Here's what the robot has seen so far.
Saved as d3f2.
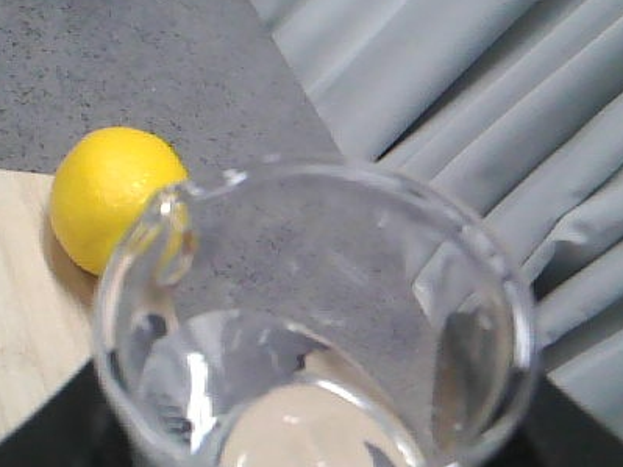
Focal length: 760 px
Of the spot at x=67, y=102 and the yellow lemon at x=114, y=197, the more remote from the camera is the spot at x=67, y=102.
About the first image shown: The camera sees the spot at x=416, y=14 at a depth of 67.7 cm.
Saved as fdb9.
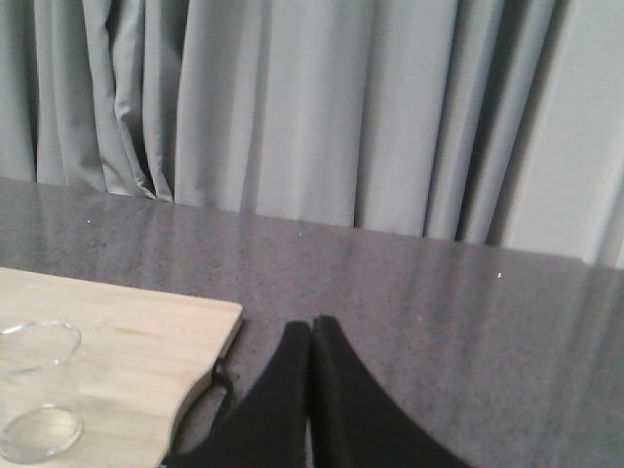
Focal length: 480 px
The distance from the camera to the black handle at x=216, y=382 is 35.9 cm.
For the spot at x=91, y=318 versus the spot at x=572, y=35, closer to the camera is the spot at x=91, y=318.
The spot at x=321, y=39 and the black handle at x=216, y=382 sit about 49.4 cm from each other.
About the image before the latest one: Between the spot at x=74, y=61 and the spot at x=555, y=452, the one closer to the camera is the spot at x=555, y=452.
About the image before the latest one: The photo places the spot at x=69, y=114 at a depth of 46.9 cm.
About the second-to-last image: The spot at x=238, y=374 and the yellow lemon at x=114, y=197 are 22.9 cm apart.
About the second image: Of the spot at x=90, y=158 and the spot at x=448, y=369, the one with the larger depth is the spot at x=90, y=158.
